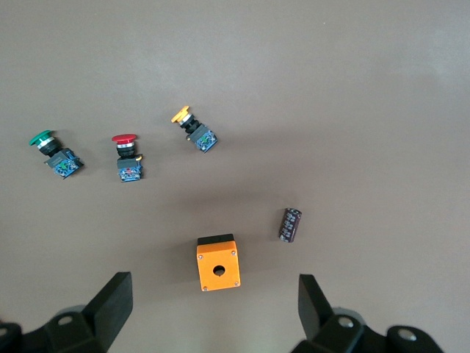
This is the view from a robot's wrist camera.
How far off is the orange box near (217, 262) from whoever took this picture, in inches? I'd say 20.1 in.
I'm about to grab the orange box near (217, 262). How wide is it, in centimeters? I'd say 7.2 cm.
